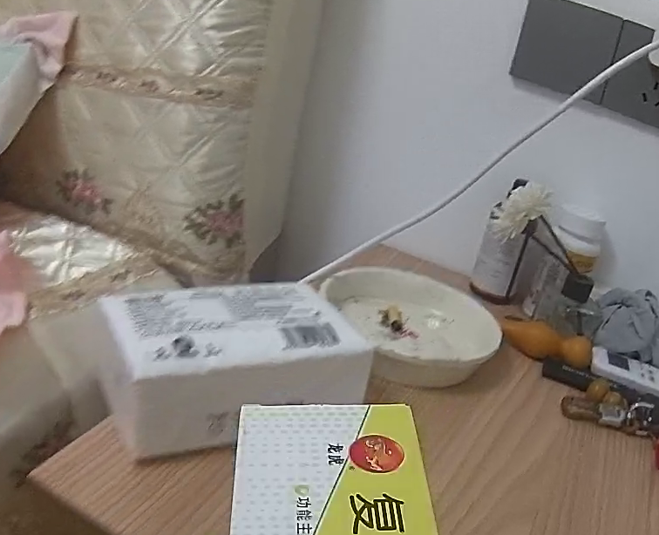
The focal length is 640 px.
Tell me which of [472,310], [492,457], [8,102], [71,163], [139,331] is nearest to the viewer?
[139,331]

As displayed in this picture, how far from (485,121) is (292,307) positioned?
316 millimetres

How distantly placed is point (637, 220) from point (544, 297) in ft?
0.391

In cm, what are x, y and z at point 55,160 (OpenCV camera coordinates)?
(-28.0, -12.0, 63.1)

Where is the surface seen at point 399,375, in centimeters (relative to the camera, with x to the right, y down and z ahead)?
(4.6, 7.0, 41.9)

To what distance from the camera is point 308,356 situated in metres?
0.330

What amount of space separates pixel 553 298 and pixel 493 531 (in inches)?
10.27

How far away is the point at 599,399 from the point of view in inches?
17.43

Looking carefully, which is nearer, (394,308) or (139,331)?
(139,331)

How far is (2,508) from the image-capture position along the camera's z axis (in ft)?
1.259

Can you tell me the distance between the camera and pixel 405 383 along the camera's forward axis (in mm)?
421

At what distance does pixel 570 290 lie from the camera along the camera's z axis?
51.5 cm

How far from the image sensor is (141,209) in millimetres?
610

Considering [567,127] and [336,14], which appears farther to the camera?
[336,14]

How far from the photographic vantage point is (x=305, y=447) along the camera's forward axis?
0.149 m

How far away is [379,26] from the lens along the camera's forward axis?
0.604 metres

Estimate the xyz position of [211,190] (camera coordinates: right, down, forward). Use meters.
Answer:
(-0.106, -0.072, 0.588)

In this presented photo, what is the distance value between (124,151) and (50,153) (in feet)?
0.329

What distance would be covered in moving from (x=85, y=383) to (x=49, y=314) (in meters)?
0.062

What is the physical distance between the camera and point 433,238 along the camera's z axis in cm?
63.8

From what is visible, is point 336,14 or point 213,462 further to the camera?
point 336,14

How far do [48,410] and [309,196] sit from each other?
364mm

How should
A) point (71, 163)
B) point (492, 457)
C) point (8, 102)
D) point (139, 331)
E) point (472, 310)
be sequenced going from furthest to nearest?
1. point (71, 163)
2. point (8, 102)
3. point (472, 310)
4. point (492, 457)
5. point (139, 331)
